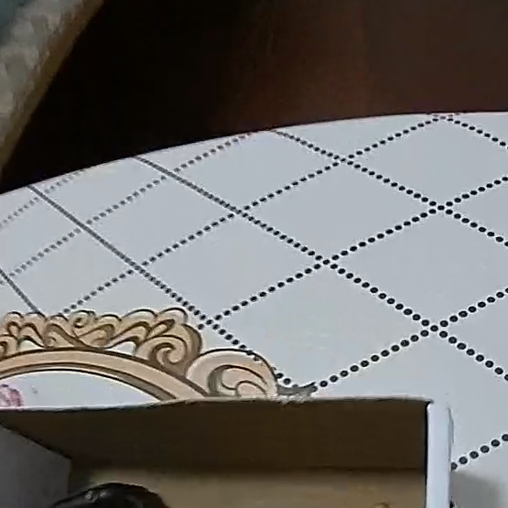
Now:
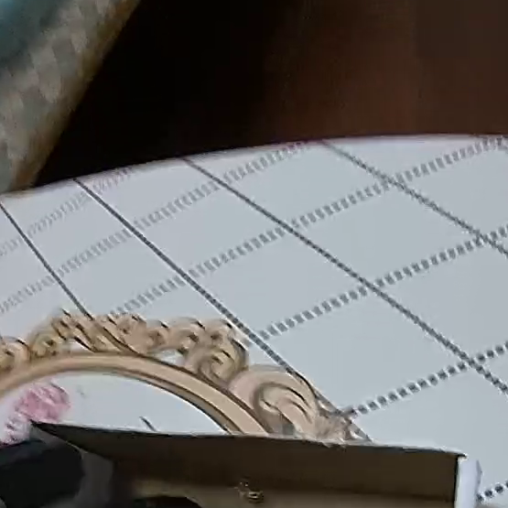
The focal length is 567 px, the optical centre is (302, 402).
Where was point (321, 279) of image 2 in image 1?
[276, 259]
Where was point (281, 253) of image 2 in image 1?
[233, 237]
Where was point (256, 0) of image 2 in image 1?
[207, 17]
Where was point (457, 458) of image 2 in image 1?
[425, 405]
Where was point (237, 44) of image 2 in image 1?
[189, 61]
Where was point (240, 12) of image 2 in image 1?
[191, 29]
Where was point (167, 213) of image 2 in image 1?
[118, 208]
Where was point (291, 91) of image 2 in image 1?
[243, 103]
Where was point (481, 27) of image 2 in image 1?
[431, 31]
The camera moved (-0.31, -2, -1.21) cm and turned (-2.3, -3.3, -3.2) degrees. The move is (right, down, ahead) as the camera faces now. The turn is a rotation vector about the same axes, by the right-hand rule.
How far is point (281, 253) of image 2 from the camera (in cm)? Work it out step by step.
In image 1: (233, 237)
Lens distortion: too large to triangulate
Estimated depth ≈ 29.9 cm
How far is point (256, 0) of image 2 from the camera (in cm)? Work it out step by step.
In image 1: (207, 17)
Lens distortion: too large to triangulate
Estimated depth ≈ 116.2 cm
